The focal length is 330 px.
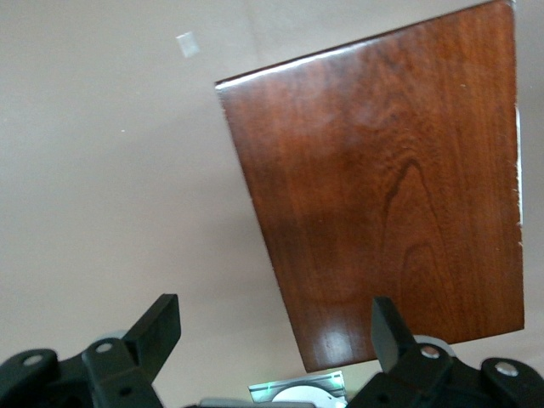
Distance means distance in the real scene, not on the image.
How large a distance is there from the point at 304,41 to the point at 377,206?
281 mm

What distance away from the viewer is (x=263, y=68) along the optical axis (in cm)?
28.7

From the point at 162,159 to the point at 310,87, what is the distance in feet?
1.04

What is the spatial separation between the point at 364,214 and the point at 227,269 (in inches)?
13.05

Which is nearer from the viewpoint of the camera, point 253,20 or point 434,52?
point 434,52

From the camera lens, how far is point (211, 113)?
0.50 meters

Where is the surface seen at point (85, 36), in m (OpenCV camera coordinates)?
(-0.271, -0.245, 0.468)

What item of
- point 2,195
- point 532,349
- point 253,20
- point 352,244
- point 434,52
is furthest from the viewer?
point 532,349

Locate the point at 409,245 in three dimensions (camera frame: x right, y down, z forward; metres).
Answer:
(0.137, 0.038, 0.335)

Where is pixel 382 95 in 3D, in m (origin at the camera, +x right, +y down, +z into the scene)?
(0.095, -0.099, 0.289)

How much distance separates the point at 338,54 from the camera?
0.917 feet

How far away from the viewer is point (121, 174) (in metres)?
0.53

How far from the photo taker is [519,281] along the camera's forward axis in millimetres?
346

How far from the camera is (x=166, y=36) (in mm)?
465

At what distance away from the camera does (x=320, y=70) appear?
28.4 centimetres

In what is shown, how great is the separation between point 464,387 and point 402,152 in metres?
0.25

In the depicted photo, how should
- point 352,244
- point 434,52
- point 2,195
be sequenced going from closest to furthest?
1. point 434,52
2. point 352,244
3. point 2,195

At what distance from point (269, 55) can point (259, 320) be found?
1.502ft

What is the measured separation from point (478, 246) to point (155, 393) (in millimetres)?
347

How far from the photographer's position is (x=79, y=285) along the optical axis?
60.7 cm

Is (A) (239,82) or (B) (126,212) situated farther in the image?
(B) (126,212)

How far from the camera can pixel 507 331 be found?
0.37 m

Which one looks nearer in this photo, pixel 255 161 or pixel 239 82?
pixel 239 82
